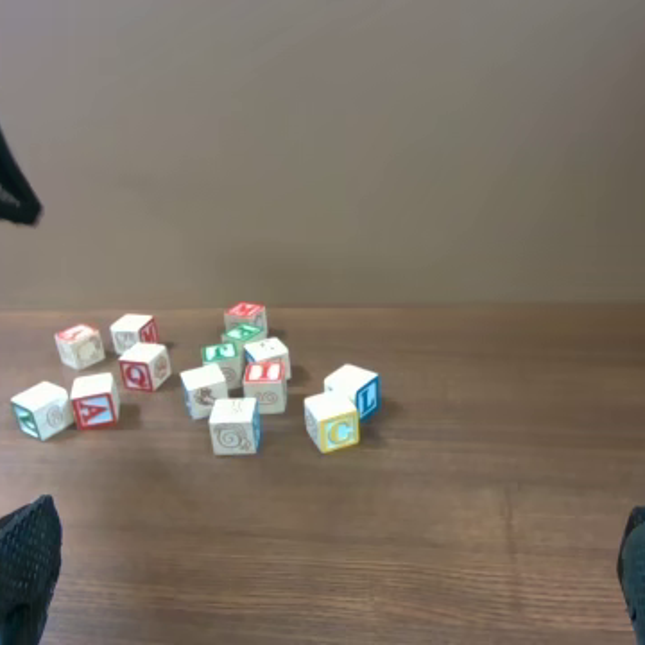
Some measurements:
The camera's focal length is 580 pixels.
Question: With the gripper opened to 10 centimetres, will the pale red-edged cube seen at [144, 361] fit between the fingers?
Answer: yep

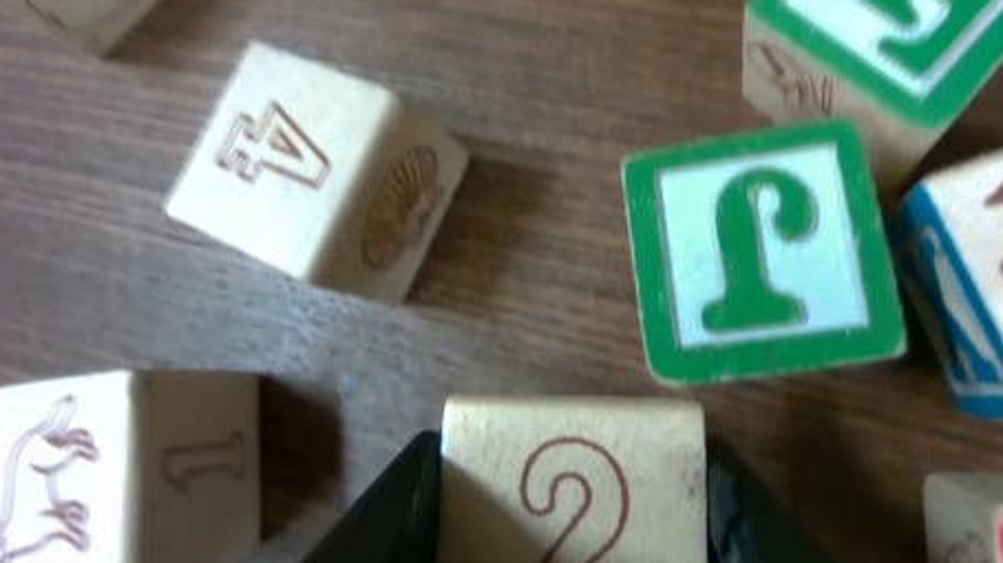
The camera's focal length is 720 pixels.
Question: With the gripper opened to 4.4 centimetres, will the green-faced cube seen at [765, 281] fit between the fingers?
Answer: yep

